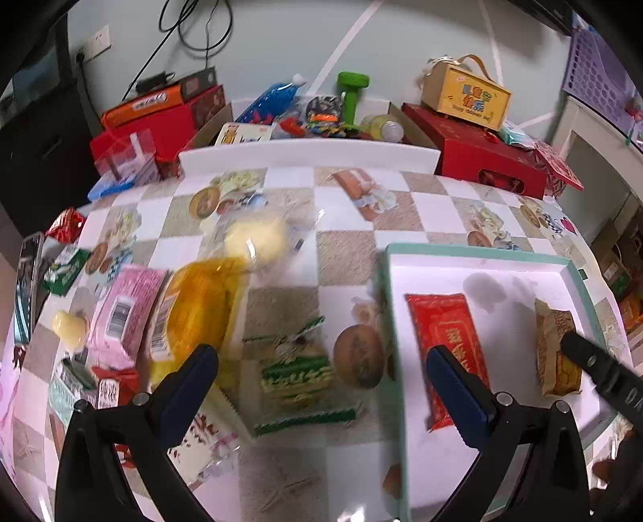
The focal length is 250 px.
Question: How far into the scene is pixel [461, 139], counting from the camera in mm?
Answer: 361 mm.

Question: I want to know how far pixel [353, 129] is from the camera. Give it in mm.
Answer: 461 mm.

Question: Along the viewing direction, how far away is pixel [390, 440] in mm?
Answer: 141 mm.

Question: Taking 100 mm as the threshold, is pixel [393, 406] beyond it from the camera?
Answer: Yes.

